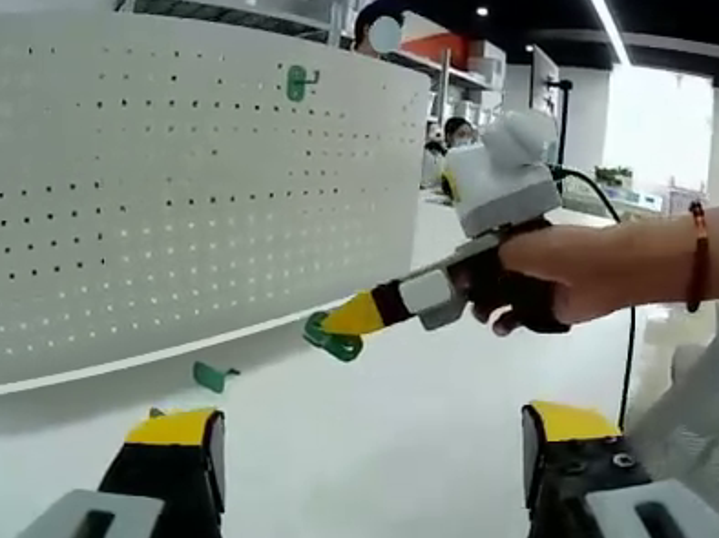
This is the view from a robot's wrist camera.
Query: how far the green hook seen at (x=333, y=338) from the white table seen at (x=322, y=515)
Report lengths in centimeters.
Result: 13.8 cm
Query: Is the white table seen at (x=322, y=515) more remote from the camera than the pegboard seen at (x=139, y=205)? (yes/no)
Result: No
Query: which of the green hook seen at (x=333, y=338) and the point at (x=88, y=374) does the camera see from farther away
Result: The point at (x=88, y=374)
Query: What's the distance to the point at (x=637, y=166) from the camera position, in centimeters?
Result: 414.8 cm
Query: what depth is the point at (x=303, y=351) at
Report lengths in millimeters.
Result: 462 mm
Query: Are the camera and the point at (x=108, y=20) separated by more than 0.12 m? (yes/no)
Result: Yes
